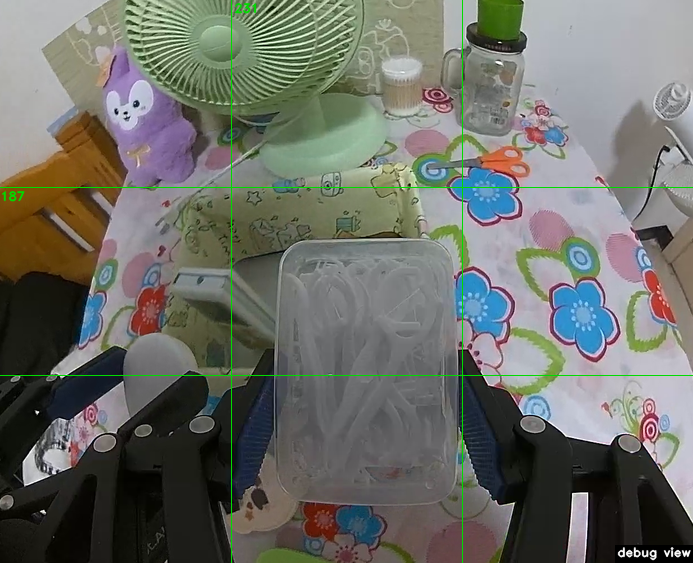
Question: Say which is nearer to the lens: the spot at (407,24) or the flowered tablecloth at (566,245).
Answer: It looks like the flowered tablecloth at (566,245) is nearer.

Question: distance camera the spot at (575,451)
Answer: Around 6.2 cm.

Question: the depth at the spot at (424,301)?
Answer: Close to 10.5 cm.

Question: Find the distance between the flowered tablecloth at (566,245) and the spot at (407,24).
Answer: I'd say 36.5 cm.

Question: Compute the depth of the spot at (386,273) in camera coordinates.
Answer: It's about 10.8 cm away.

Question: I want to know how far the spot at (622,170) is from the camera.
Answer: About 65.0 cm.

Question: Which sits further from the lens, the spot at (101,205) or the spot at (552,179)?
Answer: That would be the spot at (101,205).

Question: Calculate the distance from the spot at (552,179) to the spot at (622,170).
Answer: Around 57.9 cm, point to point.

